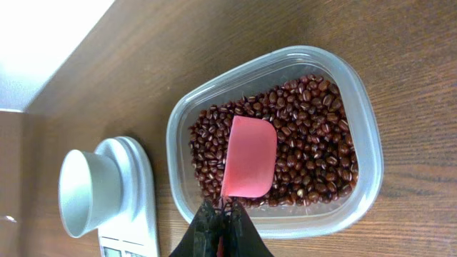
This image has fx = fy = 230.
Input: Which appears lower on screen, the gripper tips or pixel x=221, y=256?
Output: pixel x=221, y=256
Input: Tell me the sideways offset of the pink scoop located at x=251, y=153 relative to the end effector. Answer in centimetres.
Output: 1.2 centimetres to the right
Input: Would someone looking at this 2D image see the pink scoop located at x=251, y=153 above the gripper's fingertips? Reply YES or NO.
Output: YES
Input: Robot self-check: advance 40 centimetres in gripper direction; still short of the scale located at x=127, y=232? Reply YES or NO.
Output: NO
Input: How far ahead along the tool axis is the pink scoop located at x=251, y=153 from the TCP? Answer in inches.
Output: about 0.8 inches
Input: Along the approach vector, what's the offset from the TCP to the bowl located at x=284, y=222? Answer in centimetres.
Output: about 3.6 centimetres
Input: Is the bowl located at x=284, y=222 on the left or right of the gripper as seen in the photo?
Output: right
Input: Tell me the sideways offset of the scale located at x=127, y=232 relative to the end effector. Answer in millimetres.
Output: 150 millimetres to the left
